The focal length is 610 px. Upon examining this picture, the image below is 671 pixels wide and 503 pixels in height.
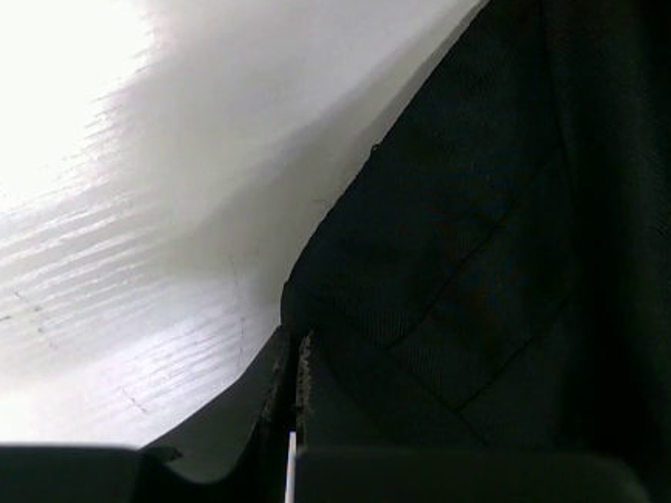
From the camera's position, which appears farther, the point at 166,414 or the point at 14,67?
the point at 166,414

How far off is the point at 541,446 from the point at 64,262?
0.538 ft

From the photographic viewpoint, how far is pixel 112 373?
0.170 metres

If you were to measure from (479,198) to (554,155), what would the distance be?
0.99 inches

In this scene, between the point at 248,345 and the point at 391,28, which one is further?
the point at 248,345

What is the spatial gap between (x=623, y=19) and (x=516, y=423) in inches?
5.00

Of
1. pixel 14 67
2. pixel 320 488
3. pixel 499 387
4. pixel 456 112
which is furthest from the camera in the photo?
pixel 499 387

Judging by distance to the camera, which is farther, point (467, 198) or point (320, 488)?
point (467, 198)

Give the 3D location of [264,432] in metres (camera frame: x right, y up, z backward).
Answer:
(-0.010, -0.026, -0.087)

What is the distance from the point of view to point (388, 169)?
0.165 metres

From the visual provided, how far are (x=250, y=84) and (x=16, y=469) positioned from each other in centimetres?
13.0

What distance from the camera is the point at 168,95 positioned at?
14.8cm

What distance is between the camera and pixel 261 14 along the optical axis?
0.146m

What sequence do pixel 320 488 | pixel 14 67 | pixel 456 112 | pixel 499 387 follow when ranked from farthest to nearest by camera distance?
pixel 499 387, pixel 456 112, pixel 14 67, pixel 320 488

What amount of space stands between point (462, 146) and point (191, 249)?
0.257 ft

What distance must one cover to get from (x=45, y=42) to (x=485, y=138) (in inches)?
4.43

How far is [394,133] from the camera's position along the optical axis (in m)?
0.161

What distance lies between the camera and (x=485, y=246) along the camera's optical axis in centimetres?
18.2

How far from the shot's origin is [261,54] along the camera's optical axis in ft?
0.489

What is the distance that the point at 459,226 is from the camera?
0.178m

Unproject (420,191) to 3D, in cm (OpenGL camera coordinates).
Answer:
(2.4, 1.7, -17.0)

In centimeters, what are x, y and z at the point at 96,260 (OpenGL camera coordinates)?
(-6.3, -0.2, -15.8)

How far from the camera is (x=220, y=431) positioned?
83 mm
